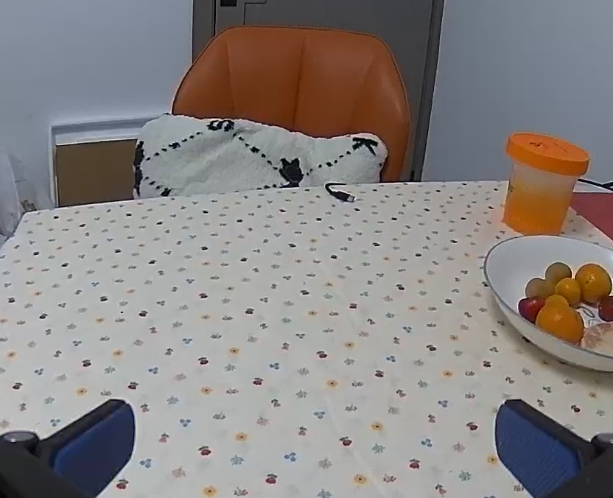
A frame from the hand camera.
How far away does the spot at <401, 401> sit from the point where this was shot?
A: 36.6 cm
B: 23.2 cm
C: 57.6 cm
A
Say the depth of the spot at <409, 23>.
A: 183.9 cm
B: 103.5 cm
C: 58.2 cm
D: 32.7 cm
A
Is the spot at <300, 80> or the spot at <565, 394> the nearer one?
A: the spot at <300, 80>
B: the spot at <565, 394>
B
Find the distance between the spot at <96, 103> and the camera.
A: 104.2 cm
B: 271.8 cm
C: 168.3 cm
C
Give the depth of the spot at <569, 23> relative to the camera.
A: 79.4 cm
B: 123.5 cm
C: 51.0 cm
B
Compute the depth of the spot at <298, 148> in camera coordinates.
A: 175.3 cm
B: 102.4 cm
B
